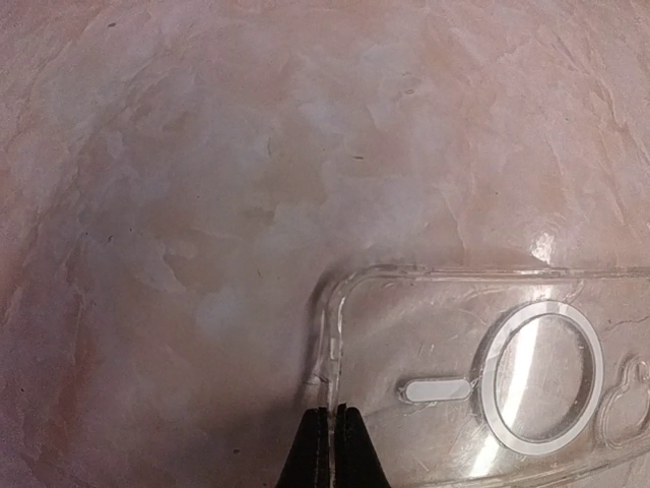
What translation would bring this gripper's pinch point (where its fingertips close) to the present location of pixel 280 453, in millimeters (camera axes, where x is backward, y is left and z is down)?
(-4, 15, 14)

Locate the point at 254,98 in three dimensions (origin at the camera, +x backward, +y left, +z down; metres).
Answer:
(-0.127, 0.027, -0.056)

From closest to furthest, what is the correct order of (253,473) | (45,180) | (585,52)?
(253,473) → (45,180) → (585,52)

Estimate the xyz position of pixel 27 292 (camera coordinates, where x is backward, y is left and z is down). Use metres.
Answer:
(-0.107, 0.118, 0.019)

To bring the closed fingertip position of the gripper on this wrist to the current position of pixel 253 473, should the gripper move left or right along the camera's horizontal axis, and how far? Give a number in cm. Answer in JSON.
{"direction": "left", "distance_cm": 2.4}

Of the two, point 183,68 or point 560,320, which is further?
point 183,68

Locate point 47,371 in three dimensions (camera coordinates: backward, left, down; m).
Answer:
(-0.101, 0.105, 0.048)

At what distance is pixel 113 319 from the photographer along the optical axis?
107 millimetres

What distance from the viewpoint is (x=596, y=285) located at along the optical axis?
0.11 m

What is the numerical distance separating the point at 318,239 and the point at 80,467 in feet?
0.41

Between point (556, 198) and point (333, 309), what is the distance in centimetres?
9.7

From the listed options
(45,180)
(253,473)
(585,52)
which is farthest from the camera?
(585,52)

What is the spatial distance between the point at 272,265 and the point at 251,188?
0.03 meters

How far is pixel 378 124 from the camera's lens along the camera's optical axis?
125mm

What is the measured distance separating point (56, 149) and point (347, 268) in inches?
5.25

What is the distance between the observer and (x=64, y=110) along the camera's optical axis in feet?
0.41

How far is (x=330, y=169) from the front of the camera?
12.1cm

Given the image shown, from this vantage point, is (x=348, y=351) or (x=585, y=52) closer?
(x=348, y=351)

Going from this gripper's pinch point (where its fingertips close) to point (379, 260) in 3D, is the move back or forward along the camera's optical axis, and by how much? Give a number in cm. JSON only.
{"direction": "forward", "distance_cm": 1.9}

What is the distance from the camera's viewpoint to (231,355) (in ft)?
0.35

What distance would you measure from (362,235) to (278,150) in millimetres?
41

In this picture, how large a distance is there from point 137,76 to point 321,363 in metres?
0.14

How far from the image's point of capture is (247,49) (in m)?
0.13

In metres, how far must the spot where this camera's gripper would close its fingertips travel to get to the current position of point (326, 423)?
0.007

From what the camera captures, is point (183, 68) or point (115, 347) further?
point (183, 68)

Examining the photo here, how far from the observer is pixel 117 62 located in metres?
0.13

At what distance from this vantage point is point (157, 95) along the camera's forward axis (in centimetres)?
12.7
